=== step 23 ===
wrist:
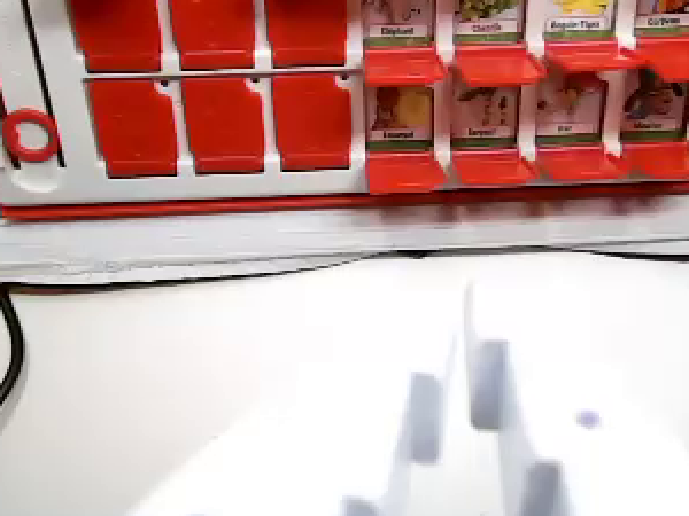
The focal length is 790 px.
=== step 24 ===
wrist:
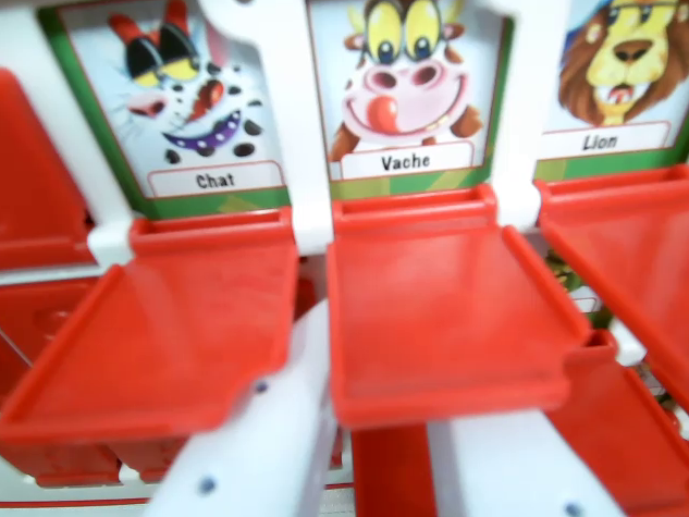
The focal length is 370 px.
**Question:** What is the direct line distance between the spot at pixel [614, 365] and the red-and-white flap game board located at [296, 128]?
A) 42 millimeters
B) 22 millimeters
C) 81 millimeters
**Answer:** C

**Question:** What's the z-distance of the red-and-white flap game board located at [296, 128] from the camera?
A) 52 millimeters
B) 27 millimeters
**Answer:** A

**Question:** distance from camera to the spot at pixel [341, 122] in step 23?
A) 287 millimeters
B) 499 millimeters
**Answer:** A

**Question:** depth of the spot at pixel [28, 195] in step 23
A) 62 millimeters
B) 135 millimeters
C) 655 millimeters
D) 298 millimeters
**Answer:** D

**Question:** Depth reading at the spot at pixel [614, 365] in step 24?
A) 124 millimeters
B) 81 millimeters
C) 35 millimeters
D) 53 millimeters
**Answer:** B

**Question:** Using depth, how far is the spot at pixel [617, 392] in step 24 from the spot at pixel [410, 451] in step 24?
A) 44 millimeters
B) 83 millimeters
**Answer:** A

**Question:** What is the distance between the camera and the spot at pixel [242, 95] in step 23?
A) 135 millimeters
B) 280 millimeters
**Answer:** B

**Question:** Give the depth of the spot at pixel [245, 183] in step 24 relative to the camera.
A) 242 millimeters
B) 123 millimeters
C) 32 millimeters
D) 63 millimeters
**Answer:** D

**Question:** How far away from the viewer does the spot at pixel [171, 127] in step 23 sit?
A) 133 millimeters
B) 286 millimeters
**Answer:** B

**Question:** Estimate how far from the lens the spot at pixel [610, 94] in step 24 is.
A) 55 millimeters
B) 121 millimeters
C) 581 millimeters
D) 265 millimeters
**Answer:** A

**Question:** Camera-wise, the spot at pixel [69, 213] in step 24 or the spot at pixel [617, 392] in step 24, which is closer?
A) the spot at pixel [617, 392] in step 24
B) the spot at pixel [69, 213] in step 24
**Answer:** B

